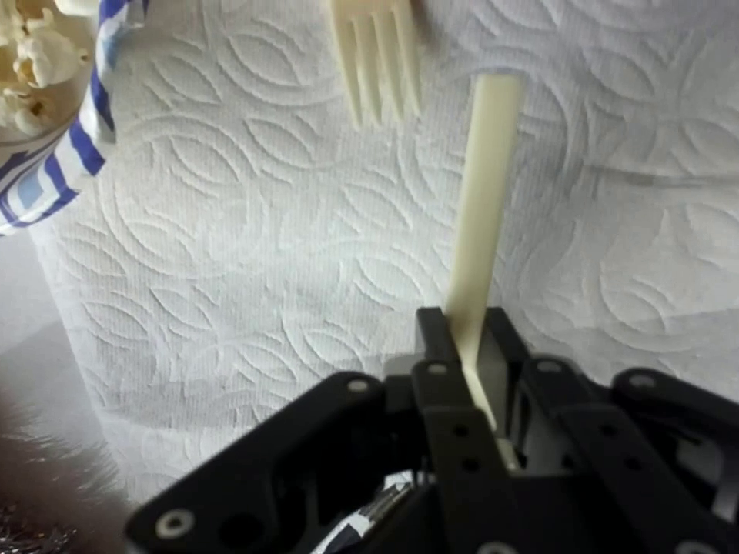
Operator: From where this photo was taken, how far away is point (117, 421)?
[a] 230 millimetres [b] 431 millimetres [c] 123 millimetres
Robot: [a]
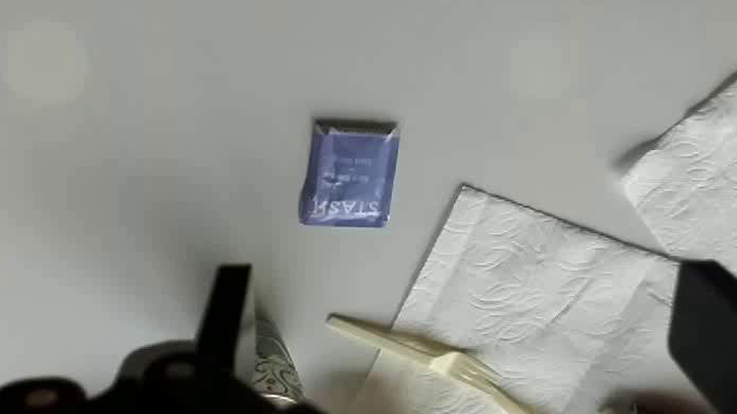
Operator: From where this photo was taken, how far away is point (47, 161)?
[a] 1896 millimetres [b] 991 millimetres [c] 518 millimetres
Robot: [c]
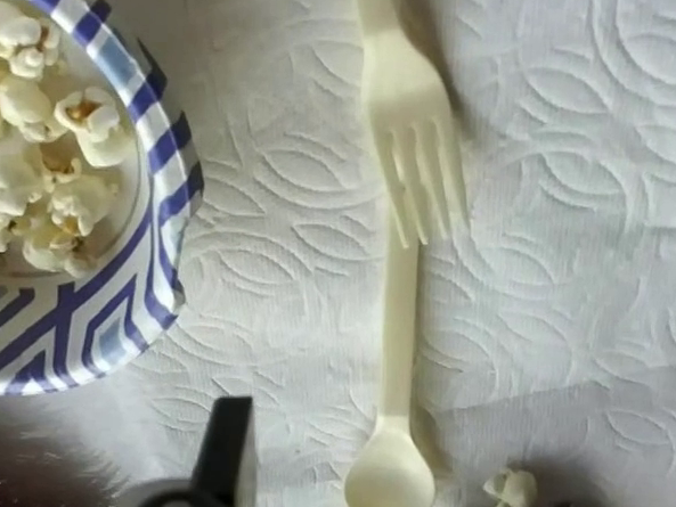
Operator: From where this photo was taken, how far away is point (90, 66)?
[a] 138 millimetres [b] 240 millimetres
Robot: [b]
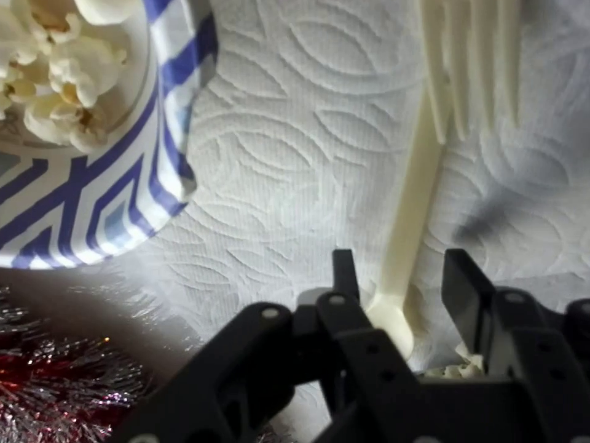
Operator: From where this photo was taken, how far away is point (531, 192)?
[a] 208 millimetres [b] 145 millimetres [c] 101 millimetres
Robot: [b]
